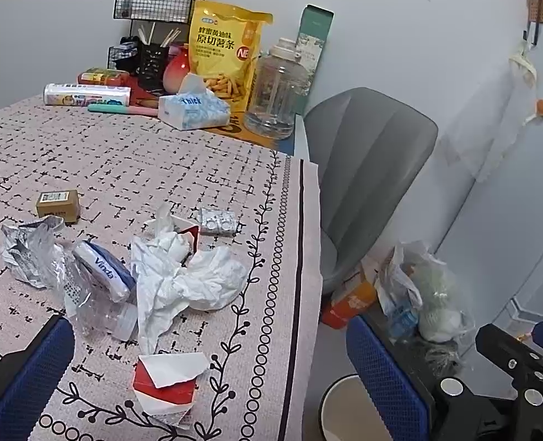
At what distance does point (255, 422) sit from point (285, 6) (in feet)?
3.666

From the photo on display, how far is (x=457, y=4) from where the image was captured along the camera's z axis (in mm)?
870

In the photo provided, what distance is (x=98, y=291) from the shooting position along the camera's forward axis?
224mm

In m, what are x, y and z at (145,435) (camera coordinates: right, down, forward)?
(-0.082, 0.154, 0.192)

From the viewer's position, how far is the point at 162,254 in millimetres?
283

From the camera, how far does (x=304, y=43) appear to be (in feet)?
3.096

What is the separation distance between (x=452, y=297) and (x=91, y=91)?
1.200 meters

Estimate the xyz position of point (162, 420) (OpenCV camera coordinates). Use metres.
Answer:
(-0.070, 0.140, 0.197)

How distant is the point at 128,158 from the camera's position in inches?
20.02

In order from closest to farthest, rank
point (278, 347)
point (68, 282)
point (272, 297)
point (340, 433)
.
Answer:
point (68, 282) → point (278, 347) → point (272, 297) → point (340, 433)

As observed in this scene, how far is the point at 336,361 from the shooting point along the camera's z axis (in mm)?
1221

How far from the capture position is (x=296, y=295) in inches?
14.55

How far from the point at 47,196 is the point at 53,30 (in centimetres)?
116.2

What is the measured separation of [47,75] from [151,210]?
118.3cm

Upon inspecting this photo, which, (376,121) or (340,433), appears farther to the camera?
(376,121)

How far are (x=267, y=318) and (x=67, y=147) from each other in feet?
1.413

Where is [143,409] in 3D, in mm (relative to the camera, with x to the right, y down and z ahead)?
(-88, 139, 207)

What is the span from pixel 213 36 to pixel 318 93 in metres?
0.460

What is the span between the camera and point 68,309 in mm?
202

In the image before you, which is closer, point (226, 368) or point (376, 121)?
point (226, 368)

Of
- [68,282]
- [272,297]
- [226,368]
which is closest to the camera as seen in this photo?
[68,282]

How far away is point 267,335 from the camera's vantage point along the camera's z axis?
30.8cm

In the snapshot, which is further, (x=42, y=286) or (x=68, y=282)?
(x=42, y=286)
